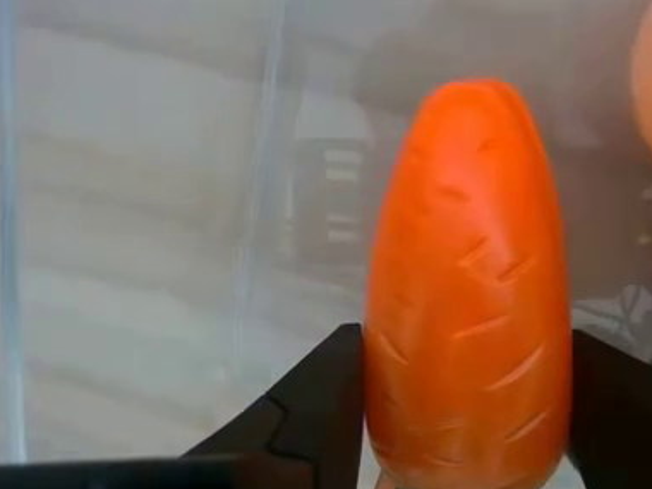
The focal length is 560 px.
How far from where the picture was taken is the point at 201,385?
0.161m

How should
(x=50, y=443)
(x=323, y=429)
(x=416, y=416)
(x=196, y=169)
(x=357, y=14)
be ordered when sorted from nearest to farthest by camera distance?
(x=323, y=429)
(x=416, y=416)
(x=357, y=14)
(x=196, y=169)
(x=50, y=443)

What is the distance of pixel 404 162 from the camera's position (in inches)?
3.82

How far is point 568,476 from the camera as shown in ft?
0.456

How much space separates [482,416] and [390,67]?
0.077m

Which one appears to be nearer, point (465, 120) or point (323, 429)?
point (323, 429)

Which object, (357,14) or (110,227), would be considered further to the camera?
(110,227)

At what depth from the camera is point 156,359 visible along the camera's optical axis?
0.162 meters

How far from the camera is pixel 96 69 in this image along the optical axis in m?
0.141

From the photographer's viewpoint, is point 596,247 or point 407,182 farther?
point 596,247

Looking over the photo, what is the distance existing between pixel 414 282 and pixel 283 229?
0.185 feet

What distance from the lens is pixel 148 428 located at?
169 millimetres

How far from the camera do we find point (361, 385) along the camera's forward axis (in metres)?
0.088

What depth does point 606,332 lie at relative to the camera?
0.127 m

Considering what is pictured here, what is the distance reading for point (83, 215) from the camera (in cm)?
15.4

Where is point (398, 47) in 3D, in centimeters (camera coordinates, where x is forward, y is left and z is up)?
(12.1, -1.6, 4.3)

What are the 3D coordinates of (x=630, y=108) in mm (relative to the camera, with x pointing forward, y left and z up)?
(112, -65, 29)

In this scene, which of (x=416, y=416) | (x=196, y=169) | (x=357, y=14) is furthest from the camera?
(x=196, y=169)

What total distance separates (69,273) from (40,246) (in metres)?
0.010

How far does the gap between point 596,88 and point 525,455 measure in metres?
0.077

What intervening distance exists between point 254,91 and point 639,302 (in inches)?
4.07

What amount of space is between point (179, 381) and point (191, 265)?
1.42 inches

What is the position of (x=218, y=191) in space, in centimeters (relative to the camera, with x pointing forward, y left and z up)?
(14.2, 2.6, 1.3)
